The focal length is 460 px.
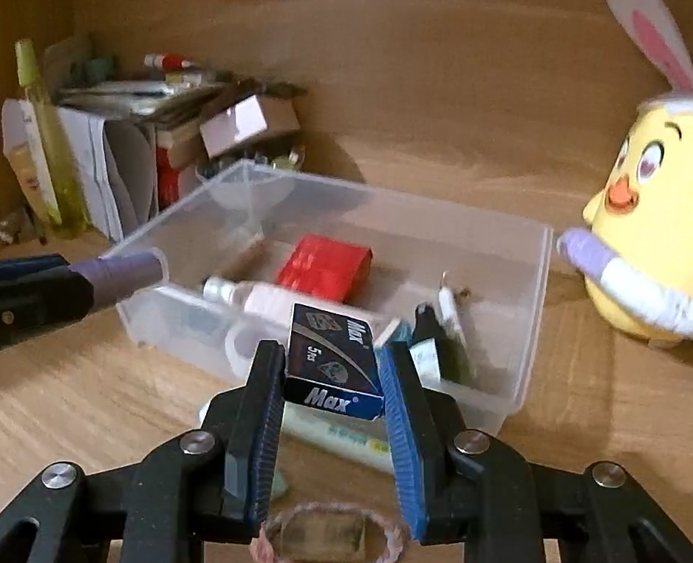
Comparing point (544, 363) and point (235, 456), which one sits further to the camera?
point (544, 363)

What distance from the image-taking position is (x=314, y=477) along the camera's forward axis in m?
0.232

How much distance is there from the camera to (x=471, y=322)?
0.324m

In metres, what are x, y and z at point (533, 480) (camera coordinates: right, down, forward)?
(0.031, 0.034, 0.067)

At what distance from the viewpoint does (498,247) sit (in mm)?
315

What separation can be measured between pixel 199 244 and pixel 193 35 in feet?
0.859

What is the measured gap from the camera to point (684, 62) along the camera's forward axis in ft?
0.785

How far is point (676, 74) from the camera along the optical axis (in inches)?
9.83

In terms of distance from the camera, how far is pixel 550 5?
0.974 ft

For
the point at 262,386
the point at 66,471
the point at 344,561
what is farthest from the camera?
the point at 344,561

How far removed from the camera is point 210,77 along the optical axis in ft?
1.375

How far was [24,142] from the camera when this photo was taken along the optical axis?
0.391 meters

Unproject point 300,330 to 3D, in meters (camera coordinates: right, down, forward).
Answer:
(-0.014, 0.015, 0.135)

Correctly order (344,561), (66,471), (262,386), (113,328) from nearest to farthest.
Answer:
(66,471), (262,386), (344,561), (113,328)

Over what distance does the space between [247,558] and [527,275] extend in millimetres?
259

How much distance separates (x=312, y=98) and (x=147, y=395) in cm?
31.8

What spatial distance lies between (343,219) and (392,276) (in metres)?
0.060

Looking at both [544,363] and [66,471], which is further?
[544,363]

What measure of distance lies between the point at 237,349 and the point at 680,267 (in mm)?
269

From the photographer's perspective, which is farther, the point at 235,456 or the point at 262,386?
the point at 262,386

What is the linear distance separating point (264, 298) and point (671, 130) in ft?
0.983

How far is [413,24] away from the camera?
352mm

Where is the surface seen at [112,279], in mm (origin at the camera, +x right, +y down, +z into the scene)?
(-96, 1, 172)
